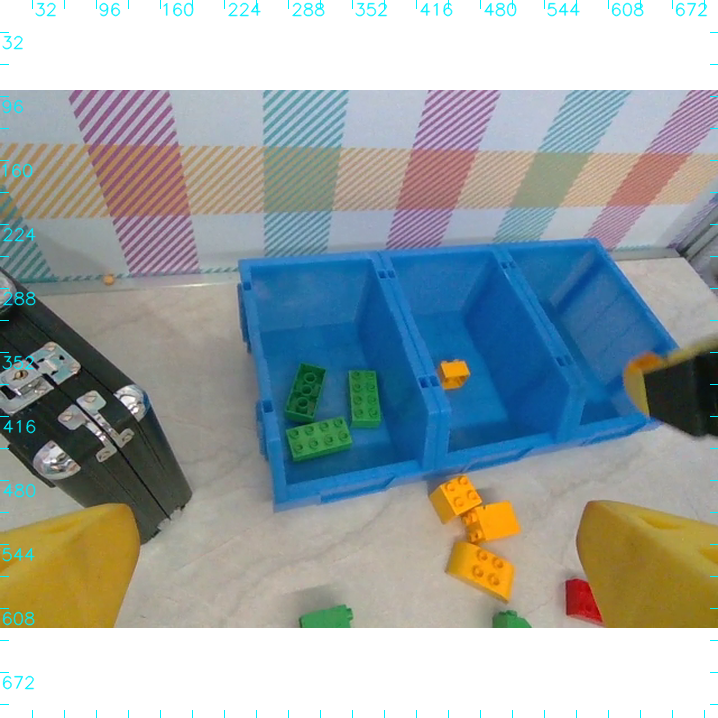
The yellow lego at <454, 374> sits 43.7 centimeters from the gripper's fingertips.
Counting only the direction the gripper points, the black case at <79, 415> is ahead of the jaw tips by 12.8 centimeters.
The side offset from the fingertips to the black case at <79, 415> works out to 14.6 centimeters left.
